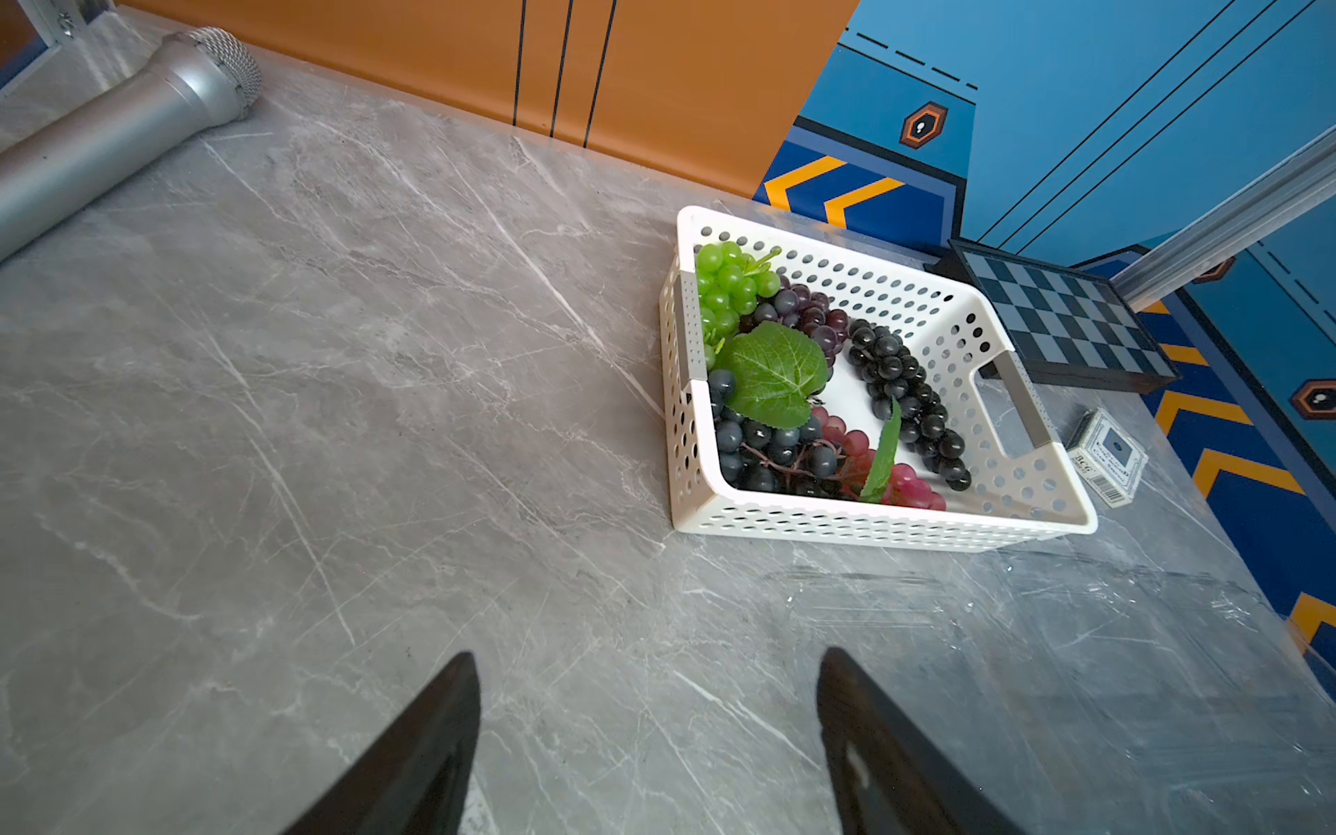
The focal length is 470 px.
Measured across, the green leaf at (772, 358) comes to 0.065 m.
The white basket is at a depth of 0.352 m.
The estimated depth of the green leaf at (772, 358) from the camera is 0.310 m.
